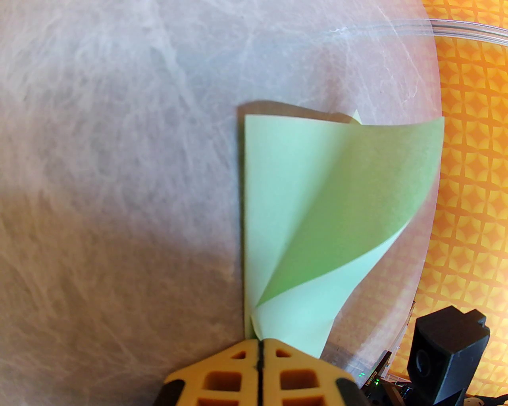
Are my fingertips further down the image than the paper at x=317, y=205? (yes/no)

Yes

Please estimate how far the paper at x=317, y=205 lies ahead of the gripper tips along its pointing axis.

0.8 inches

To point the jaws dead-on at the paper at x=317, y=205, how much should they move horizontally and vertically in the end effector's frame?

Right 1.2 inches, then up 1.7 inches

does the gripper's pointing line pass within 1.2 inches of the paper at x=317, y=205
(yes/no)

No

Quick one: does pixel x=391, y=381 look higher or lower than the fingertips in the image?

Lower

